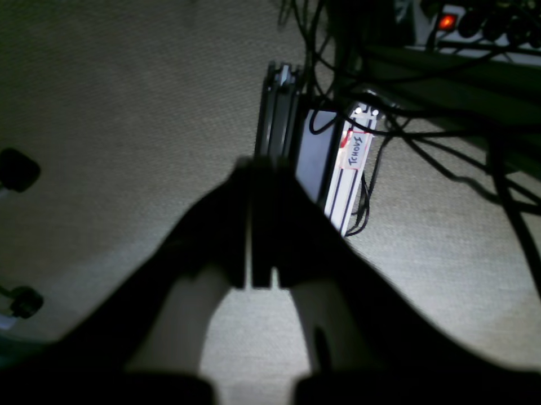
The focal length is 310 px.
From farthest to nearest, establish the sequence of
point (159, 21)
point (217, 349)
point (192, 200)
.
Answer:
point (217, 349), point (192, 200), point (159, 21)

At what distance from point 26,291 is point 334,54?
1002 millimetres

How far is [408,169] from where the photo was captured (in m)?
0.67

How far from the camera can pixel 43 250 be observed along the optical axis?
0.78m

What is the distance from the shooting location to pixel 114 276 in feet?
2.67

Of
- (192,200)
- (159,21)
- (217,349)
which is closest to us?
(159,21)

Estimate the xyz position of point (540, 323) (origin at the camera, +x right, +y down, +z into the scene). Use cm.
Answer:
(79.0, 35.6, 90.1)

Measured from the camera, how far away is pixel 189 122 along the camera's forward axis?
0.62 meters

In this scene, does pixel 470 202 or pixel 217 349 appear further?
pixel 217 349

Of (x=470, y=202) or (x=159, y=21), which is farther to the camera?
(x=470, y=202)

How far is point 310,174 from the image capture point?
60.8 centimetres

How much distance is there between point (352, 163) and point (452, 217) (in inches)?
12.53

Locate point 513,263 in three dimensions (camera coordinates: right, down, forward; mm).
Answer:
(621, 157, 791)

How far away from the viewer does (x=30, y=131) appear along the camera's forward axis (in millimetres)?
635

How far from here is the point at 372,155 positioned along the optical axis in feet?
2.16

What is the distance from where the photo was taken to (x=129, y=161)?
661 mm

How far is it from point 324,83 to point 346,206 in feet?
0.81

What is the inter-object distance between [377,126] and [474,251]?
45.2 cm

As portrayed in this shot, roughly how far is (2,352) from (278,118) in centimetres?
117.8

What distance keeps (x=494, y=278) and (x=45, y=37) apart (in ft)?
3.80

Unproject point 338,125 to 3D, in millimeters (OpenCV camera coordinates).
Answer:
(123, -141, 562)

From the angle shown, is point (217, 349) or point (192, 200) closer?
point (192, 200)

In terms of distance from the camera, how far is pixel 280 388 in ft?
3.41
